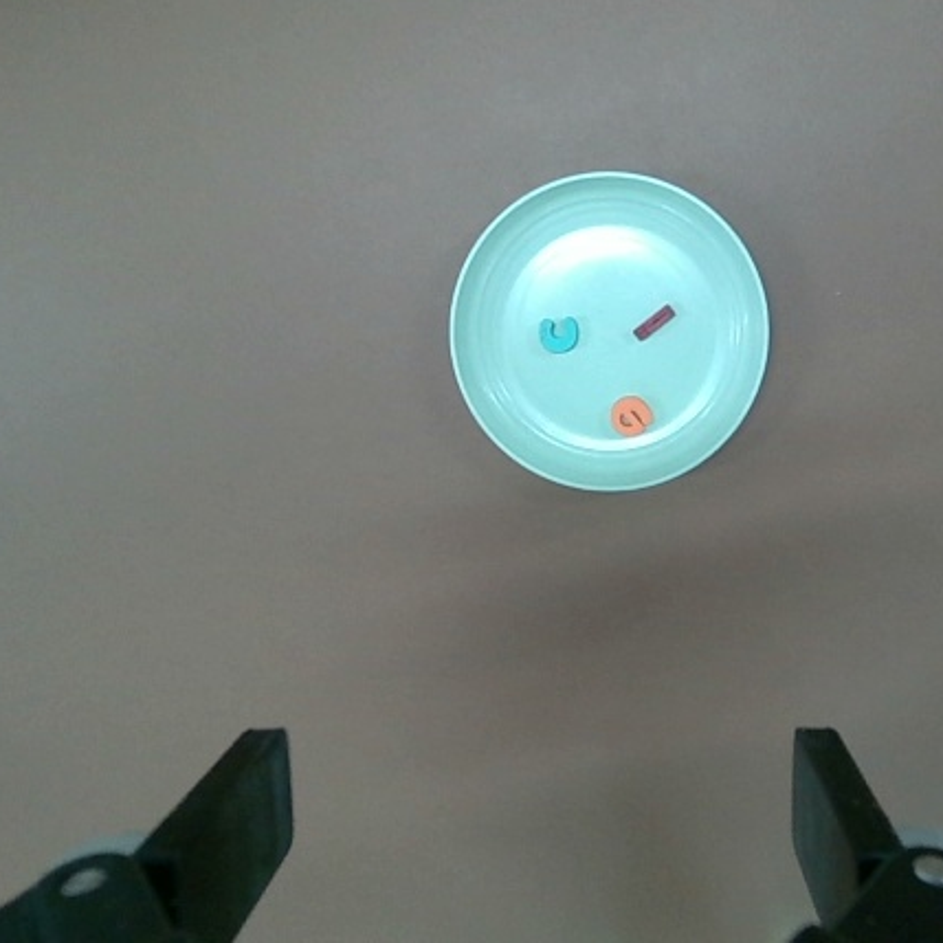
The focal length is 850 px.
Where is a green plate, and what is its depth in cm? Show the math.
Position in the image: (598, 251)
Opposite edges: (451, 330), (768, 330)
Span in pixels = 768 − 451 = 317 px
Physical span ≈ 19.6 cm
Depth = focal length × physical span ÷ span in pixels = 850 × 19.6 ÷ 317 = 52.6 cm
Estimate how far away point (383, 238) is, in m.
0.547
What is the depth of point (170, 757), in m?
0.618
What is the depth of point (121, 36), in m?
0.533
